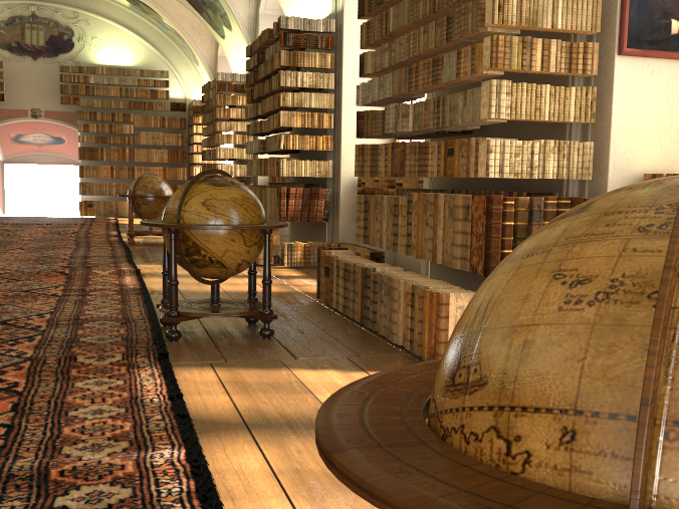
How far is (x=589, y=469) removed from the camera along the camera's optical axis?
1085 mm

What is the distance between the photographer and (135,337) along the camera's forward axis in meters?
7.48

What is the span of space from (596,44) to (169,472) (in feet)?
14.4

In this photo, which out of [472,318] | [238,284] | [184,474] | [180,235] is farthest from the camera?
[238,284]

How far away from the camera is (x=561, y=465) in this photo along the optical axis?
1110mm

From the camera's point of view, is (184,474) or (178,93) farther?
(178,93)

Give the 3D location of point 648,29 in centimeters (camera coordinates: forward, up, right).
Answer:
(657, 166, 228)

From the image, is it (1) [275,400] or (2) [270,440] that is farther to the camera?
(1) [275,400]

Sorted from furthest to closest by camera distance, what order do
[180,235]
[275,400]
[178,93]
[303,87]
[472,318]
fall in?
[178,93], [303,87], [180,235], [275,400], [472,318]

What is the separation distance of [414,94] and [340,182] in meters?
5.86

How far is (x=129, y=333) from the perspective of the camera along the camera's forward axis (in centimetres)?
767

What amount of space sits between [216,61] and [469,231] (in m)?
23.9

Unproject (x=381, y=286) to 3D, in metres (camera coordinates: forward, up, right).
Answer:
(7.74, -0.28, 0.36)

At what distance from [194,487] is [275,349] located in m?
3.34

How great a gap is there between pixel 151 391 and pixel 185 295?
4861 mm

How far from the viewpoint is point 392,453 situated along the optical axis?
1.24 metres

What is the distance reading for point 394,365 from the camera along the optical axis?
21.7 feet

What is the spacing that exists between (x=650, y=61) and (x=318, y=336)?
351 cm

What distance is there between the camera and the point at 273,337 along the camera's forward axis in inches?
306

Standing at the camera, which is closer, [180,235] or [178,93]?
[180,235]

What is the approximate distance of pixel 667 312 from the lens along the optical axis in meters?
1.07

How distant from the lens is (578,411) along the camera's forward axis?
1.11 metres

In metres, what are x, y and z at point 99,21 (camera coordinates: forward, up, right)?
(30.08, 7.61, -7.83)
